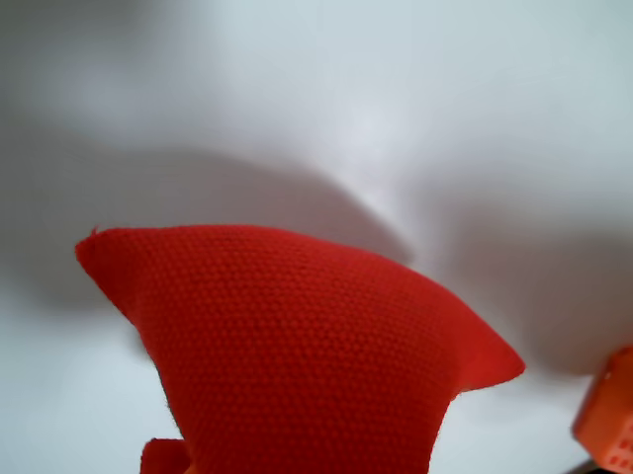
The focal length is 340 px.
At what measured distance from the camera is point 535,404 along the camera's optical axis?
0.156m

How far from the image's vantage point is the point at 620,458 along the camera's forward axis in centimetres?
12.3

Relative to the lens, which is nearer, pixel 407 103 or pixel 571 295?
pixel 407 103

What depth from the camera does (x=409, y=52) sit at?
98 mm

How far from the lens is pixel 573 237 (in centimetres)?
12.6

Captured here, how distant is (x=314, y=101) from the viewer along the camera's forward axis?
3.98 inches

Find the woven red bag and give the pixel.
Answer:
(297,347)

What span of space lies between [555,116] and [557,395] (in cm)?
12.3

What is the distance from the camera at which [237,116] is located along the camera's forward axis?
102mm

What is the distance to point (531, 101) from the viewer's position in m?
0.106

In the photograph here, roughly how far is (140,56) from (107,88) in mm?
14

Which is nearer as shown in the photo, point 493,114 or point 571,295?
point 493,114

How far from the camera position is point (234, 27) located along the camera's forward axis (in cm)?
9.3

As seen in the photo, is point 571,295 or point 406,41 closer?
point 406,41

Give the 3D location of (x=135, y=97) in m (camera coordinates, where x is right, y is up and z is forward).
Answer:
(-0.052, 0.042, 0.100)

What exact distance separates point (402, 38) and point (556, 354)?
14.1 centimetres

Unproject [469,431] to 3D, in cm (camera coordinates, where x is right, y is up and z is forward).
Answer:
(7.3, -8.9, 16.2)

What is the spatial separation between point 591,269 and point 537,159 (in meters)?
0.054
